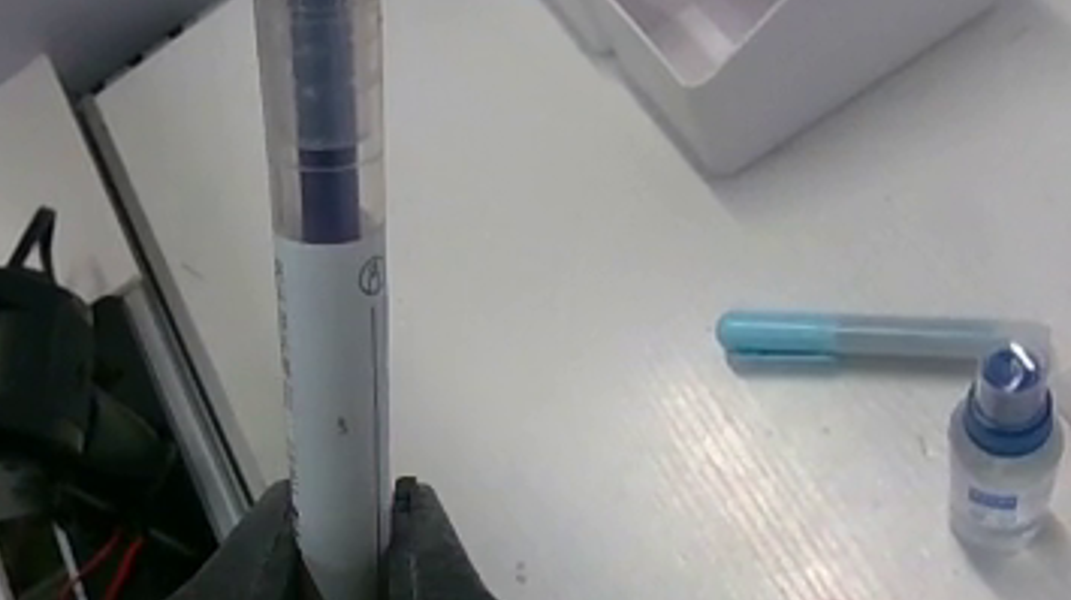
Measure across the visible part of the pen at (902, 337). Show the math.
True span ≈ 11.9 cm
Edges: (719, 337), (1051, 337)
Apparent span = 1051 - 719 = 332 px
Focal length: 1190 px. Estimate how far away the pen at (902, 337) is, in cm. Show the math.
Depth = focal length × true span / apparent span = 1190 × 11.9 / 332 = 42.7 cm
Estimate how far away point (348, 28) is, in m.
0.089
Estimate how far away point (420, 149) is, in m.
0.586
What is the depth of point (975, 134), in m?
0.479
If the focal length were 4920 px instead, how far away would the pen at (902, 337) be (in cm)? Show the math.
Depth = focal length × true span / apparent span = 4920 × 11.9 / 332 = 176.3 cm
